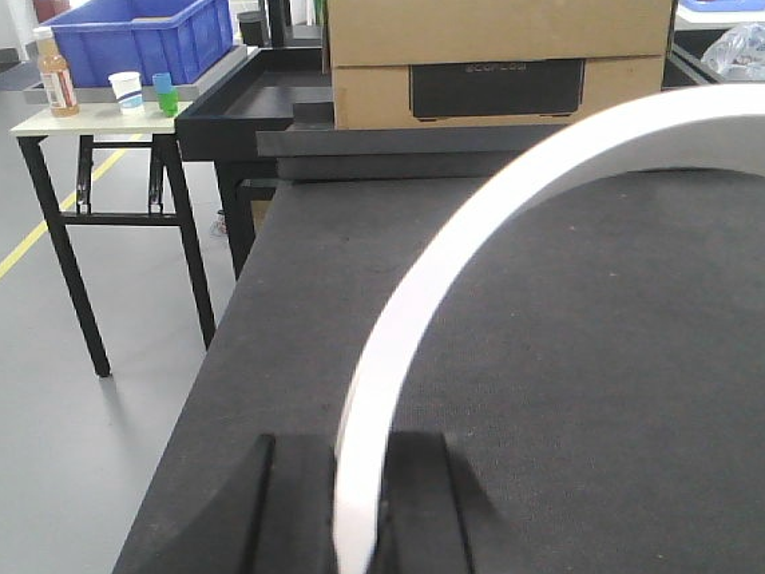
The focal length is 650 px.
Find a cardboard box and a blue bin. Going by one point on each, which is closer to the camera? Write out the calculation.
Cardboard box: at (492, 38), depth ≈ 91.0 cm
Blue bin: at (173, 46), depth ≈ 151.3 cm
Depths: 91.0 < 151.3
Closer: cardboard box
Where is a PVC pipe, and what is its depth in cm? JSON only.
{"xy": [380, 371], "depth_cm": 10.4}
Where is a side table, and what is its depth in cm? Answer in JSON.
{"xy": [64, 123], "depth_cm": 148.2}
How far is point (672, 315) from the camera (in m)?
0.663
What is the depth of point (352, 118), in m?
0.978
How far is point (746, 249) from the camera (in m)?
0.766
